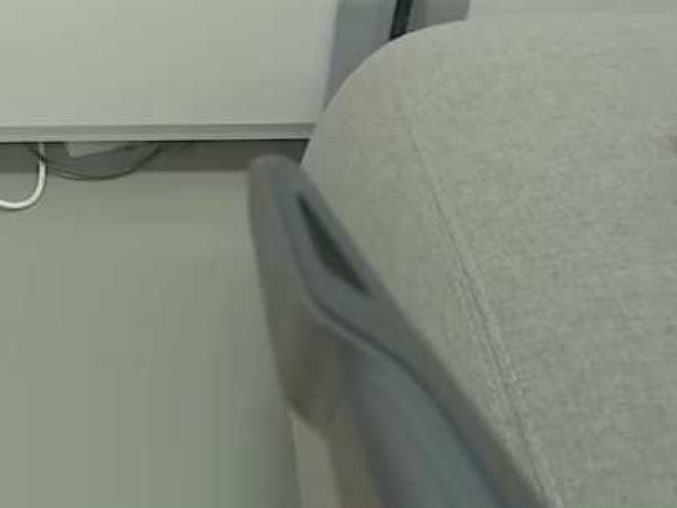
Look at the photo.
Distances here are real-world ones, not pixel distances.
The direct distance between the spot at pixel (662, 330) and the spot at pixel (250, 472) works out to 405 mm.
The range from the camera to the spot at pixel (174, 4) is 735 mm.
The distance separating the spot at pixel (312, 10) and the spot at pixel (73, 280) is roughly 348 mm.
The distance between the lens and the spot at pixel (662, 330) is 323 mm.
Between the spot at pixel (312, 10) and the spot at pixel (636, 488), the one lying at greater depth is the spot at pixel (312, 10).
